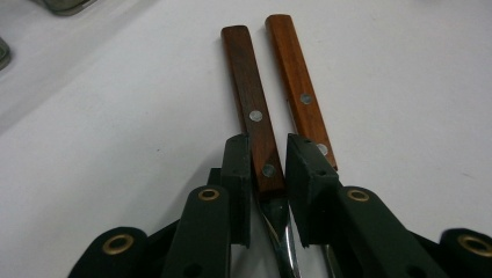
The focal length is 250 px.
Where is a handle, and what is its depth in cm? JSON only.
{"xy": [301, 96], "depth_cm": 12.1}
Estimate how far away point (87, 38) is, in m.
0.14
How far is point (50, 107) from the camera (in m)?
0.12
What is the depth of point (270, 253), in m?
0.09
